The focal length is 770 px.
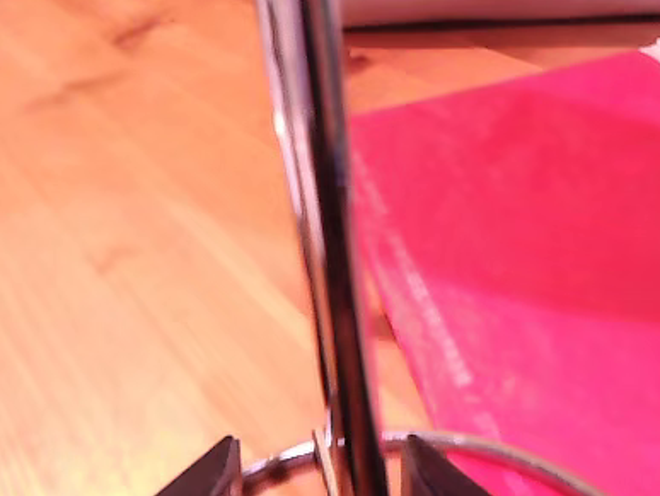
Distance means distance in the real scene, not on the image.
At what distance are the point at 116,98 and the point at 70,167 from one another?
73 millimetres

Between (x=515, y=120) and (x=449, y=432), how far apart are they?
17.2 centimetres

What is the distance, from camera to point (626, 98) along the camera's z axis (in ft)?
1.107

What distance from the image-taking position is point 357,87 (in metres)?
0.389

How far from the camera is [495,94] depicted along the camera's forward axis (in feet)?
1.157

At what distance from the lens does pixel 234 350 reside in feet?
0.793

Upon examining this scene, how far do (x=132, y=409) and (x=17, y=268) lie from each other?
101 millimetres

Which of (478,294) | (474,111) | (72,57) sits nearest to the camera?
(478,294)

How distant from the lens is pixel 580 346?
0.222 meters

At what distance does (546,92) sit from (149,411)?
0.738 feet

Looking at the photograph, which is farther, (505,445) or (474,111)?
(474,111)

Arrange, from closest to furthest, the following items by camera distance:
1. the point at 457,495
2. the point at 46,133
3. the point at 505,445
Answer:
the point at 457,495, the point at 505,445, the point at 46,133

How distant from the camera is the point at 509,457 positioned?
0.192 m

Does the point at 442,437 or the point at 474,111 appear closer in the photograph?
the point at 442,437

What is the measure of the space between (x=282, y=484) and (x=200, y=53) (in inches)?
12.42

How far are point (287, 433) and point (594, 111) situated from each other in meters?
0.202

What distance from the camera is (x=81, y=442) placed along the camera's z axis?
217 millimetres

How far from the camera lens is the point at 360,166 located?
0.320m

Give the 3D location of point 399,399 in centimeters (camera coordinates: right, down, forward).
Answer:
(2.0, 4.3, 21.7)

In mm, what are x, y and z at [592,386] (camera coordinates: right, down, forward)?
(71, 38, 210)

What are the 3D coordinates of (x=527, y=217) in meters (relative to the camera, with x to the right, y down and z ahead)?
(0.070, -0.011, 0.277)

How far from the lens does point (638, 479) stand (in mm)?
184

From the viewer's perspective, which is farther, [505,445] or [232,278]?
[232,278]
